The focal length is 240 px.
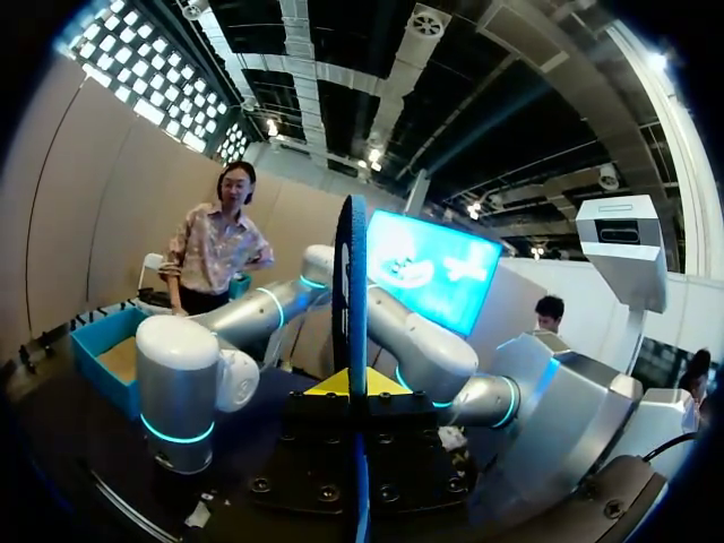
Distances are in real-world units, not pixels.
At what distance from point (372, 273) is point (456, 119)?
14.277ft

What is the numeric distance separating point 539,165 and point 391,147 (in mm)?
4095

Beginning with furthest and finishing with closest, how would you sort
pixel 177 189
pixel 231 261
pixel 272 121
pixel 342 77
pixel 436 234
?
pixel 272 121 → pixel 342 77 → pixel 177 189 → pixel 436 234 → pixel 231 261

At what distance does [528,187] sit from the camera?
189.77 inches

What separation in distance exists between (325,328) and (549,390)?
2.125m

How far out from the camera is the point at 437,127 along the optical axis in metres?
4.544

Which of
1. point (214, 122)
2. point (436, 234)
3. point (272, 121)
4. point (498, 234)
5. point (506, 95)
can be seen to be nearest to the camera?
point (436, 234)

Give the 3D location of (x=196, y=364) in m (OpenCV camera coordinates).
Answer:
(-0.148, 0.079, 0.168)

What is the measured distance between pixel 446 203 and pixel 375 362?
681.7 centimetres

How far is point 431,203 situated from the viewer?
774.5cm

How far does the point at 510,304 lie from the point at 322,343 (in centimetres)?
198.9

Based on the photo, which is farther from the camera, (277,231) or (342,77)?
(342,77)

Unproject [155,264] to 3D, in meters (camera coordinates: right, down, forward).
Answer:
(-1.847, -0.114, 1.570)

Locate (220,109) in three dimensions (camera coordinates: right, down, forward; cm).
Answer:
(-434.2, -518.8, 508.2)

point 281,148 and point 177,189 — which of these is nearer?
point 177,189

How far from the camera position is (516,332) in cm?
213.8

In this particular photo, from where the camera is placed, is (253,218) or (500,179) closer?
(253,218)

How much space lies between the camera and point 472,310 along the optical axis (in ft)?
4.713

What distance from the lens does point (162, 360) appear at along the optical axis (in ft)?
0.469

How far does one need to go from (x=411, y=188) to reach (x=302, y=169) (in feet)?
12.701

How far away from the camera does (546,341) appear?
39.9 cm

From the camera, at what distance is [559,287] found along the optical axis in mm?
2108

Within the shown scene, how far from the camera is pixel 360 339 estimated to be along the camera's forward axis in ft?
0.298
